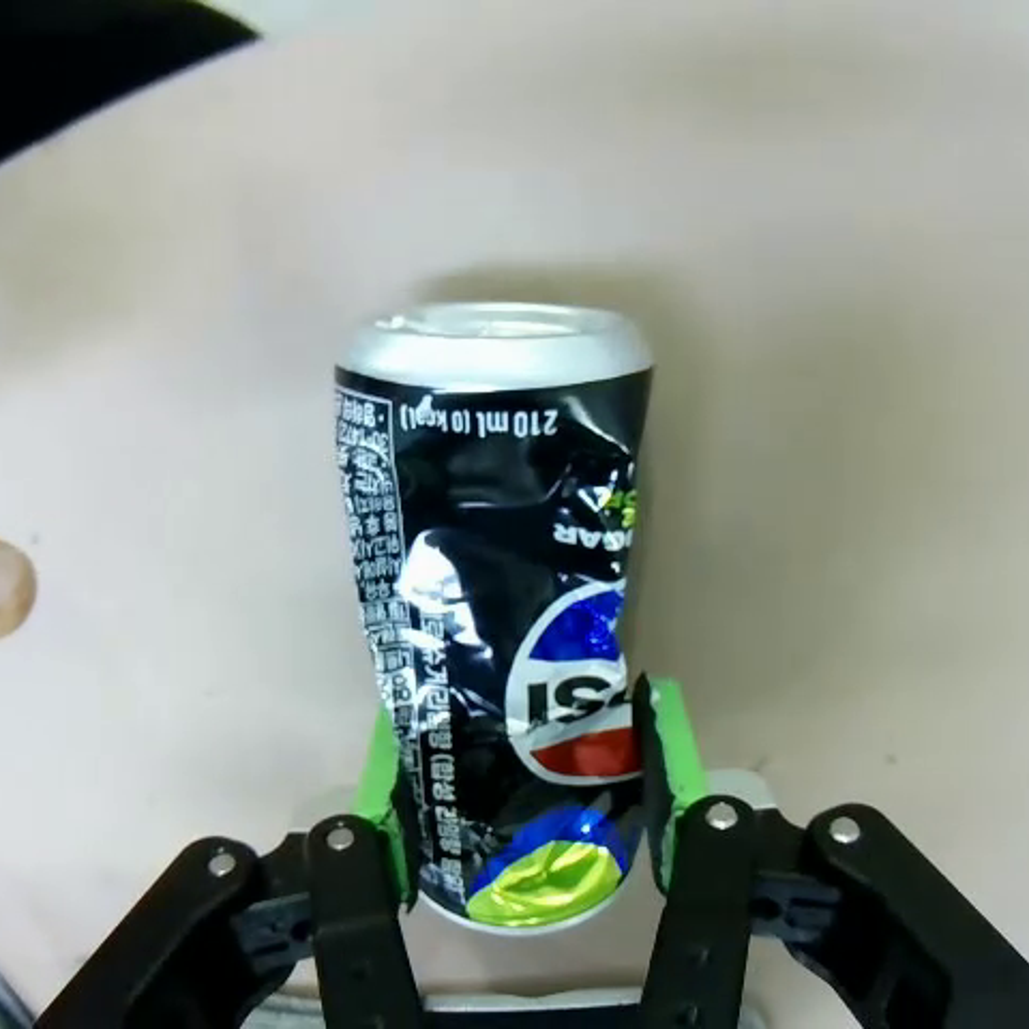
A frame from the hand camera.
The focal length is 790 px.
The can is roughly 4.0 centimetres across.
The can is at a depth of 10.9 centimetres.
